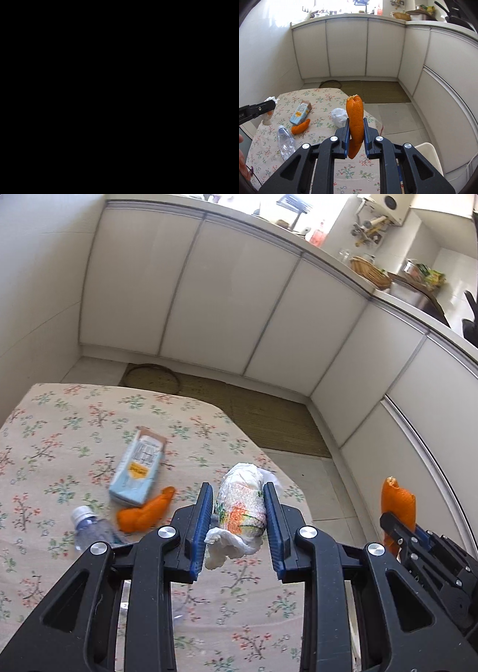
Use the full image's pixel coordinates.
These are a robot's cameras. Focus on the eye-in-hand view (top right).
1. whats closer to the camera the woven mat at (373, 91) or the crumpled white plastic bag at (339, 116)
The crumpled white plastic bag.
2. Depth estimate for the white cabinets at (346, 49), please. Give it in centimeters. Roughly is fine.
81 centimeters.
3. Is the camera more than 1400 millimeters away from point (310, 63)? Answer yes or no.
No.
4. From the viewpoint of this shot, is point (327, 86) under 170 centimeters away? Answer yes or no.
Yes.
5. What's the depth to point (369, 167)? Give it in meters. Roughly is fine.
0.21 meters.
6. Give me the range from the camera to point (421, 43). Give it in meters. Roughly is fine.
0.50 meters.
